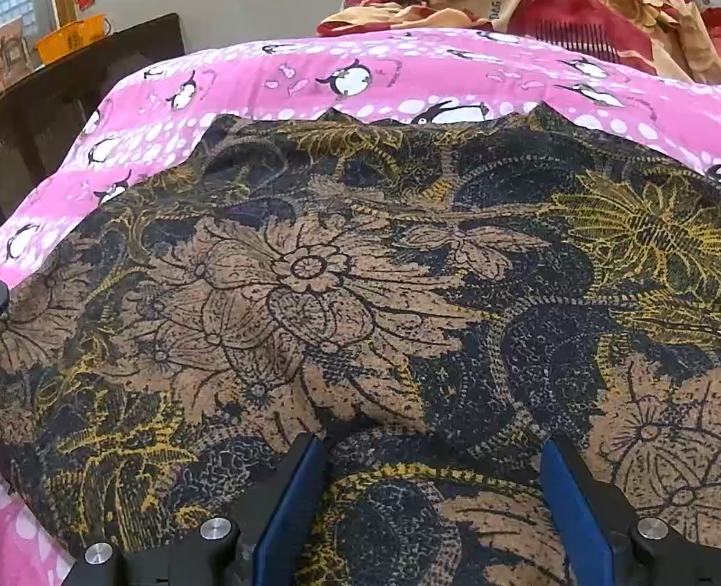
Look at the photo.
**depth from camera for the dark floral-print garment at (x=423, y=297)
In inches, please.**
5.7 inches

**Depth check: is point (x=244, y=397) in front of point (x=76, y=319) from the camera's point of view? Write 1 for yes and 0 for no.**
1

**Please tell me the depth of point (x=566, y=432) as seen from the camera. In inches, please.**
4.0 inches

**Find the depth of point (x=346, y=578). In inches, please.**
3.1 inches

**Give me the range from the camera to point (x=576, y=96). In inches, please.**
9.5 inches

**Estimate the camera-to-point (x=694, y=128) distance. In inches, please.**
8.6 inches

